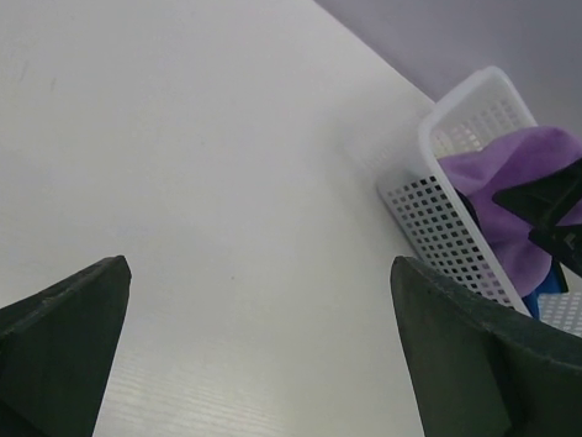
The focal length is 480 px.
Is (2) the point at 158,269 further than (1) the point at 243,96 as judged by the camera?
No

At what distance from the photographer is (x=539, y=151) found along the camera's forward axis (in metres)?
0.583

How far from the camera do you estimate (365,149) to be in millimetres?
569

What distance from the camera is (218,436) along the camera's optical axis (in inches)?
14.10

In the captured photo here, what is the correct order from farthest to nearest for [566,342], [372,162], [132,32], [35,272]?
1. [372,162]
2. [132,32]
3. [35,272]
4. [566,342]

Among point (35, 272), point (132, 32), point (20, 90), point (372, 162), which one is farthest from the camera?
point (372, 162)

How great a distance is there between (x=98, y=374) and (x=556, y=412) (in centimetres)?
10.5

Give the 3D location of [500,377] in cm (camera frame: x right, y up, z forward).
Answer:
(3.5, -2.6, 8.1)

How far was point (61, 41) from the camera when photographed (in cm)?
37.4

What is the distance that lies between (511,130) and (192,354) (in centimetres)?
50.9

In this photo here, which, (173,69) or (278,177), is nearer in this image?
(173,69)

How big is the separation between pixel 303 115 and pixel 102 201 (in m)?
0.246

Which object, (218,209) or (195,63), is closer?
(218,209)

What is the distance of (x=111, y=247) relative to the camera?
352 mm

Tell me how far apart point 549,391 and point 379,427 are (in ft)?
1.401

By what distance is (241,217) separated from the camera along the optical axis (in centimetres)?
43.1

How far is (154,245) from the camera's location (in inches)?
14.67

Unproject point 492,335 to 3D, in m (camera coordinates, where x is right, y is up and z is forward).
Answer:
(0.035, -0.020, 0.085)

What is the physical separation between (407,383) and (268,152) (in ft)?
0.897

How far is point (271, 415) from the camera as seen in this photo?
0.390 meters

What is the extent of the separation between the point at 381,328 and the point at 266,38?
0.331m

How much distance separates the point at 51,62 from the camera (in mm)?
364

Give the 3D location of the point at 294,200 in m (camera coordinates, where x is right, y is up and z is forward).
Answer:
(0.003, 0.018, 0.475)
